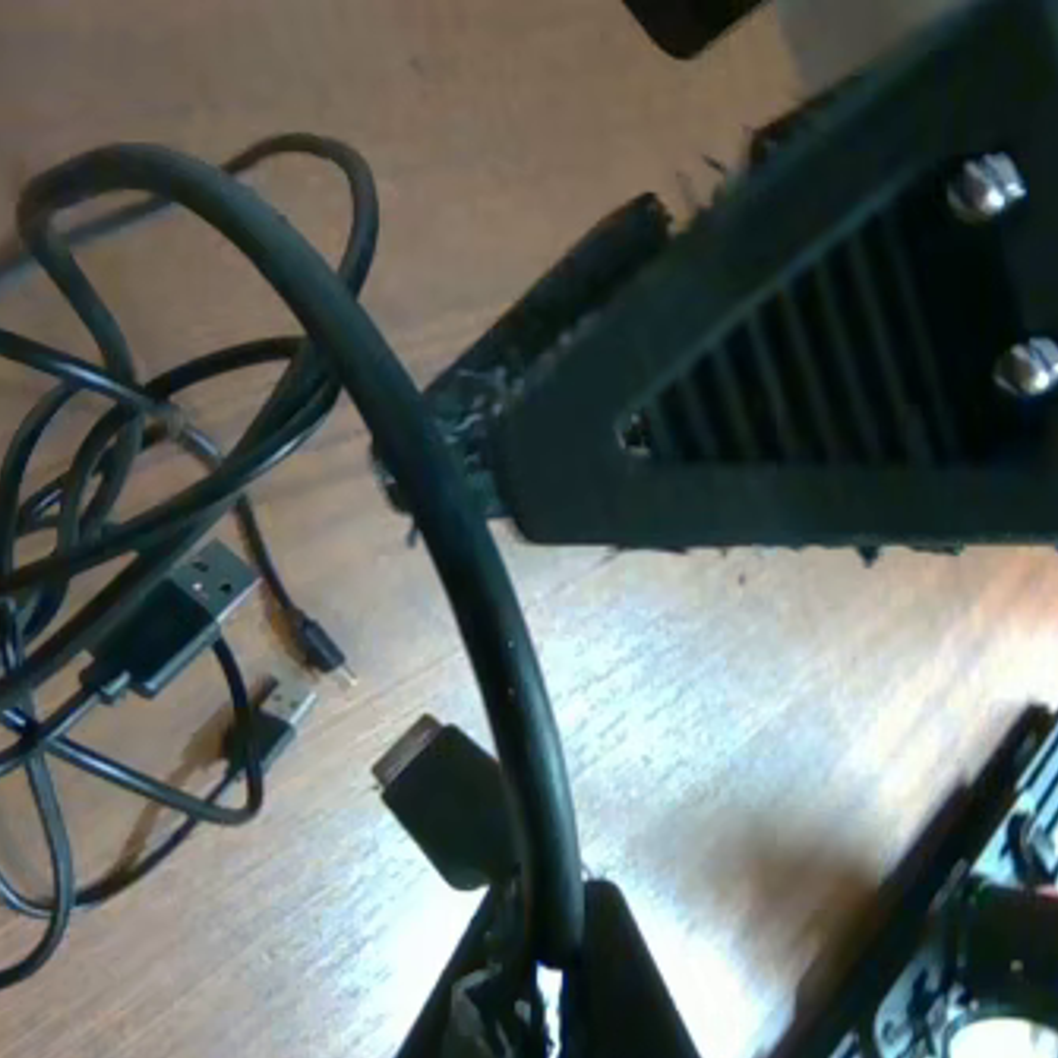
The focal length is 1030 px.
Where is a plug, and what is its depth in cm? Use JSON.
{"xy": [172, 630], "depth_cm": 27.1}
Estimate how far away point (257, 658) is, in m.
0.30
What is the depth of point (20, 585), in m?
0.25
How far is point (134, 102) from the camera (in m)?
0.28
